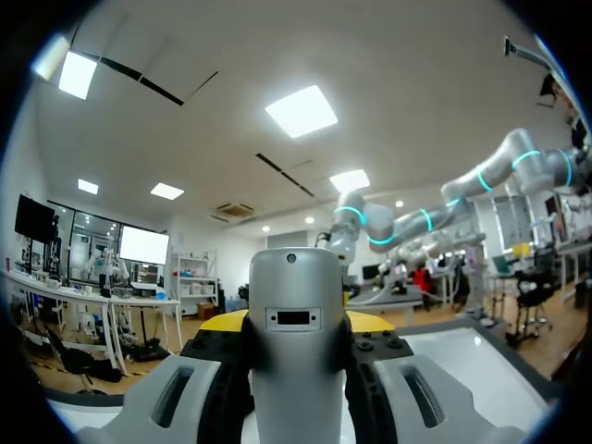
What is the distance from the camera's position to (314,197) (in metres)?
4.079

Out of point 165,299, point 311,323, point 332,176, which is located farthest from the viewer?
point 332,176

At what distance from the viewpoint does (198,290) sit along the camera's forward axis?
4121 mm

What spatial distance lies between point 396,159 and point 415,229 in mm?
2642

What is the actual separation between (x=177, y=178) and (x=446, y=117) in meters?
4.198

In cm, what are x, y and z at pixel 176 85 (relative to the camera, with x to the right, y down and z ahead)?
(-119.1, -137.5, 120.6)

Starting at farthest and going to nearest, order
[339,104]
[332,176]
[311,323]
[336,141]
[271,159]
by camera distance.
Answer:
[332,176] > [271,159] > [336,141] > [339,104] > [311,323]

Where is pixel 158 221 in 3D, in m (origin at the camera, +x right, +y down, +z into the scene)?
(-4.048, -0.211, 4.534)

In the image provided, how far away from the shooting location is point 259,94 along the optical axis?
5.244 feet

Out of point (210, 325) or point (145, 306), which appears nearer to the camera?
point (210, 325)

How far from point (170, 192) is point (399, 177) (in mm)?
4393

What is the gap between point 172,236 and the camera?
163.54 inches

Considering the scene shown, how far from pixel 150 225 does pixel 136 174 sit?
269.4cm

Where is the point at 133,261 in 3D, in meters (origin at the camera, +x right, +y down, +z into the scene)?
(-1.798, 0.349, 1.522)

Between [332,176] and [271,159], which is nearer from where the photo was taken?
[271,159]

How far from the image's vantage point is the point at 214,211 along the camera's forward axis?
4.399m

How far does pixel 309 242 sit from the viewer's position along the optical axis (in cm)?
553.9

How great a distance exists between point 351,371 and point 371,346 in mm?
13

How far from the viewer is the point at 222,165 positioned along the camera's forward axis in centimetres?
270.1

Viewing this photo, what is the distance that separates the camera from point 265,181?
10.924 feet

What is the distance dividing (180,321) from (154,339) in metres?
1.542

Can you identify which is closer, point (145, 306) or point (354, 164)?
point (145, 306)

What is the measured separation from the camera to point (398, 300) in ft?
4.712
